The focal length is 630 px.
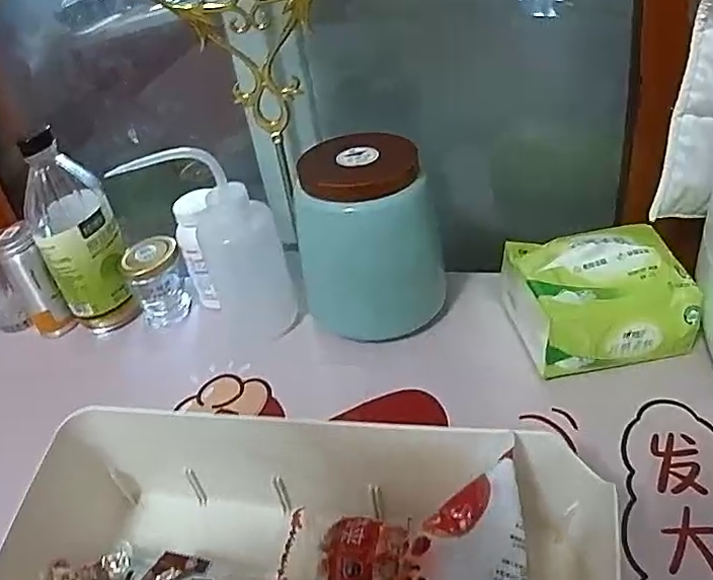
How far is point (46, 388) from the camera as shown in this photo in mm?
508

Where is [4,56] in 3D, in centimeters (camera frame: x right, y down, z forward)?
(-32.5, -24.1, 49.2)

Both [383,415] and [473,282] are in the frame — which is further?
[473,282]

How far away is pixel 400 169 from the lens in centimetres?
42.3

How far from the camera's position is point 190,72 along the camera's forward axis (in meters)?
0.498

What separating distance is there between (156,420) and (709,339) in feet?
1.268

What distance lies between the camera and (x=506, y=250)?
46.0cm

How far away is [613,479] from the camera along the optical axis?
36.0 centimetres

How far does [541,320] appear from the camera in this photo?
41.0 centimetres

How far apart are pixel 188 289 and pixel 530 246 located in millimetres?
296

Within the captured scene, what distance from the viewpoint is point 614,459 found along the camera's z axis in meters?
0.371

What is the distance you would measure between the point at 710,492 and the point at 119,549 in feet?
1.296

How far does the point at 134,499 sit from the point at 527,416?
0.917 ft

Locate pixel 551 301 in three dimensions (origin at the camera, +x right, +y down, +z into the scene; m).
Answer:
(0.131, 0.005, 0.405)

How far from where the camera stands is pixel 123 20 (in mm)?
468

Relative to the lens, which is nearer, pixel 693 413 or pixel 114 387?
pixel 693 413

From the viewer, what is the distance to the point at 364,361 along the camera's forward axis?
472 mm

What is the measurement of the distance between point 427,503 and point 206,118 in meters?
0.375

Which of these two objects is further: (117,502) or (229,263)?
(229,263)

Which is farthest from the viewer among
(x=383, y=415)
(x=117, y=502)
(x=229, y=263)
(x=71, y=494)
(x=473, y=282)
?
(x=473, y=282)

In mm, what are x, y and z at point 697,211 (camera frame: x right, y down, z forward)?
(259, -73, 425)

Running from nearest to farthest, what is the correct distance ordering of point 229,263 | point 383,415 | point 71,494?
point 71,494, point 383,415, point 229,263

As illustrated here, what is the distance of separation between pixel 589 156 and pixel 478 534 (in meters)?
0.363
